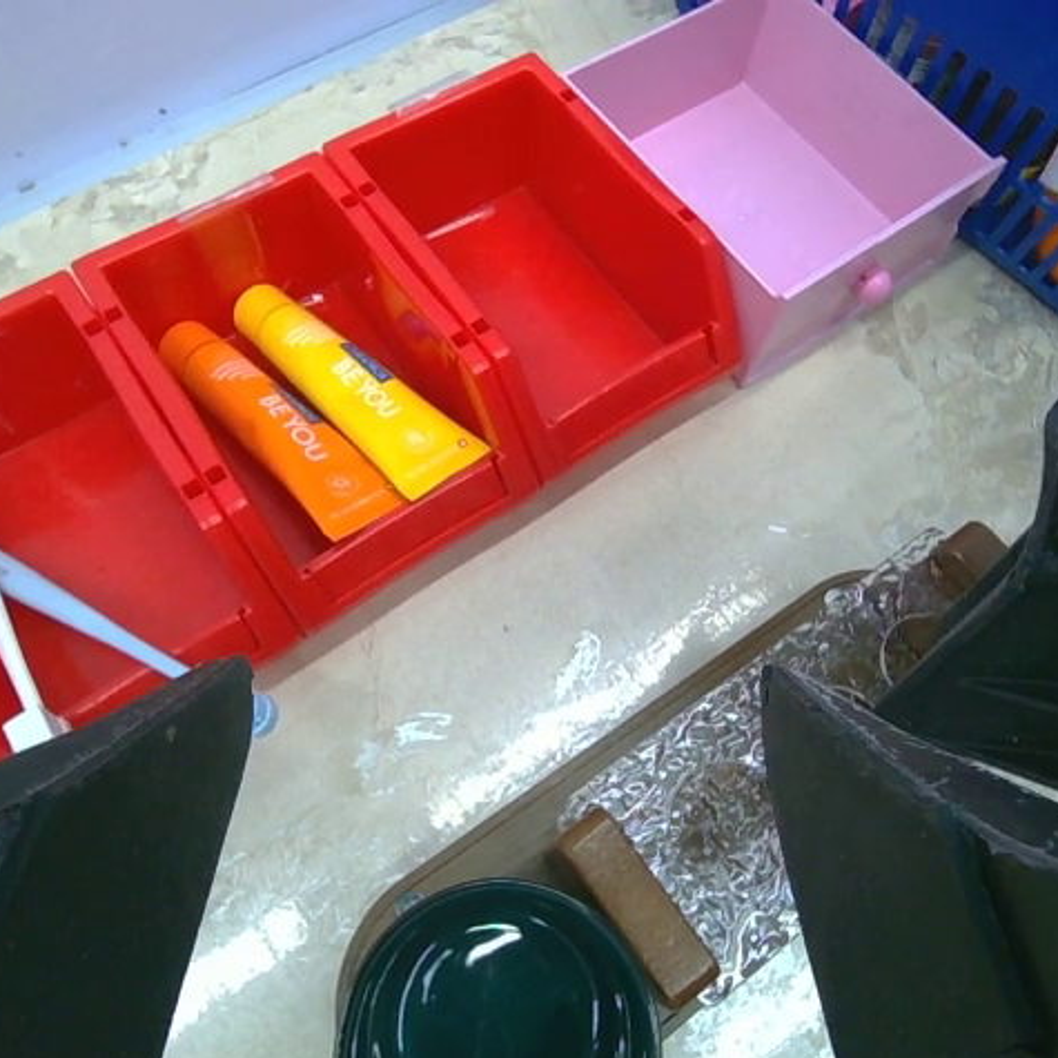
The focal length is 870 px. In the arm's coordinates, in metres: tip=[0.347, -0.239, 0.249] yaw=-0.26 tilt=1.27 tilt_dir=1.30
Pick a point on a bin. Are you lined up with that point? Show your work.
Bin: at (493, 134)
Going straight down, the gripper lands at: (511, 825)
Gap right in the image ≈ -0.014 m
Gap up in the image ≈ 0.333 m
Image right, in the arm's axes = (cos(yaw), sin(yaw)) = (cos(-0.26), sin(-0.26)) = (0.966, -0.257)
Image up, in the arm's axes = (-sin(yaw), cos(yaw)) = (0.257, 0.966)
Move = gap right × image right + gap up × image up = -0.014 × (0.966, -0.257) + 0.333 × (0.257, 0.966) = (0.072, 0.325) m
New position = tip + move = (0.347, -0.239) + (0.072, 0.325) = (0.419, 0.086) m
Distance to move = √(0.072² + 0.325²) = 0.333 m
Lined up (within 0.02 m)? 0.333 ≥ 0.02, so no
